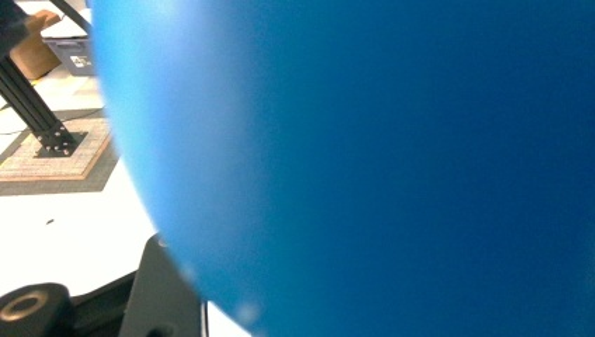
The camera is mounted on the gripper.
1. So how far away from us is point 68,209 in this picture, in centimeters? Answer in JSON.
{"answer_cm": 118.0}
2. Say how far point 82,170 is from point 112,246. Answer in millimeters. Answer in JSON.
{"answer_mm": 454}
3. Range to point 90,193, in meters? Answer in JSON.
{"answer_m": 1.237}
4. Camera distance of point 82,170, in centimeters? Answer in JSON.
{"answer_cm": 129.6}
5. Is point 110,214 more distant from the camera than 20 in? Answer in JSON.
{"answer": true}
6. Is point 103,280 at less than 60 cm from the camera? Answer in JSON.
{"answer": false}
